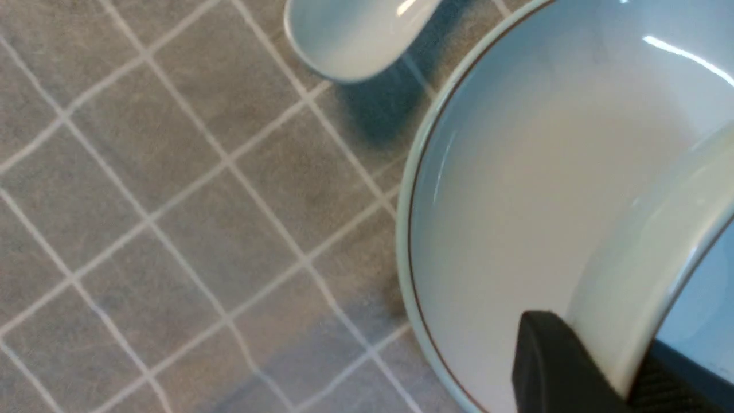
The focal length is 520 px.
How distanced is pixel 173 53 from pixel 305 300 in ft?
0.351

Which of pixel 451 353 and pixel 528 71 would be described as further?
pixel 451 353

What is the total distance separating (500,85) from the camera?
18.5 cm

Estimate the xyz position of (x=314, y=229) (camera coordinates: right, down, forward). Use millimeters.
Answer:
(-25, 5, 205)

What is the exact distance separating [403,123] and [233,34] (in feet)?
0.235

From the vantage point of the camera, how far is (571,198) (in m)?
0.197

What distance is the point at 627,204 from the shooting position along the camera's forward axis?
0.198 metres

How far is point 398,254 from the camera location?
0.654 feet

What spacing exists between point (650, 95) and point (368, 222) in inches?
4.54

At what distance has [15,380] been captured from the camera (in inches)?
8.25

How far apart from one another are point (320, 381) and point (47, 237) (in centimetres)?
12.1

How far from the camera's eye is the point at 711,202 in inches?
3.48

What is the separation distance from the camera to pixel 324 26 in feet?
0.596

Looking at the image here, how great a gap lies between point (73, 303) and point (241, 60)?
0.382 ft

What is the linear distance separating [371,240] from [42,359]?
140 mm

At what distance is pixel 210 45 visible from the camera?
0.643 ft

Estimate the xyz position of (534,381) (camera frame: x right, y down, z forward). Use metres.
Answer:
(0.027, 0.028, 0.090)

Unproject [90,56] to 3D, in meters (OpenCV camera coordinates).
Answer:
(-0.107, -0.060, 0.196)

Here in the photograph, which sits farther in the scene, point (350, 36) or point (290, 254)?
point (290, 254)

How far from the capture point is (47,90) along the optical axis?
0.197 meters

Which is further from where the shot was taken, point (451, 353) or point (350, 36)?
point (451, 353)
